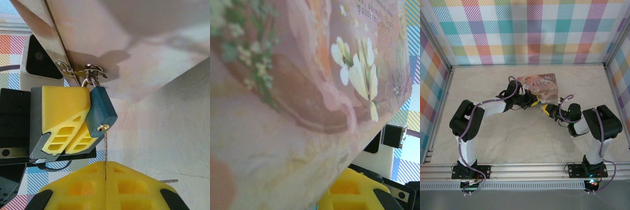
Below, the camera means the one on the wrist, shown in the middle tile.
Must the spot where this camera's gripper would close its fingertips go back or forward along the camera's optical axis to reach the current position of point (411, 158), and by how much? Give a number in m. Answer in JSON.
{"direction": "forward", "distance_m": 0.498}

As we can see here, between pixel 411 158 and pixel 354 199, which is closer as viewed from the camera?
pixel 354 199

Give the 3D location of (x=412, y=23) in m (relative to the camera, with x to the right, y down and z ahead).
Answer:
(0.302, -0.251, 0.532)

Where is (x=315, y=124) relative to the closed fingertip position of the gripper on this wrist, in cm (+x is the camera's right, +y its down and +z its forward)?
(0.1, -2.9, -3.7)

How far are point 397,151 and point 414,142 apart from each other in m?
0.07

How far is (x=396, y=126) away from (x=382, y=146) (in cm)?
2.7

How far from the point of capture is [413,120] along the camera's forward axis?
1.873 feet

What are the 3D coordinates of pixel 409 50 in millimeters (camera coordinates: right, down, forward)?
(300, -171, 546)

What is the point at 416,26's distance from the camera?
52.9 cm

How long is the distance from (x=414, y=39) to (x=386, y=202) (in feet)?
1.99

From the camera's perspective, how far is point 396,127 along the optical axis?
0.18 m

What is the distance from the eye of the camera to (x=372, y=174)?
175 millimetres

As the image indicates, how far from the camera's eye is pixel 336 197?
0.06 meters

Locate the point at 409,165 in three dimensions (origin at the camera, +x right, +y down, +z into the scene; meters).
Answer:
(0.328, 0.211, 0.597)

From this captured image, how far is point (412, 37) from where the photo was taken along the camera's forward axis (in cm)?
53.7

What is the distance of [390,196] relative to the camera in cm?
5.8

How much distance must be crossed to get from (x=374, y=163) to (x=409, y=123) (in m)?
0.46

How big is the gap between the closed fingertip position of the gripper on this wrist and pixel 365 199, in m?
0.04

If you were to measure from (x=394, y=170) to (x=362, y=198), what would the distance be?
659 millimetres

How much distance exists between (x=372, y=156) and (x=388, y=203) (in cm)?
14.6

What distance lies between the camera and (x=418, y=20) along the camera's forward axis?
525 mm

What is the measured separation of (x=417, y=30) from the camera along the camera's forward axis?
52.9 centimetres

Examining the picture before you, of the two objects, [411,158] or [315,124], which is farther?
[411,158]
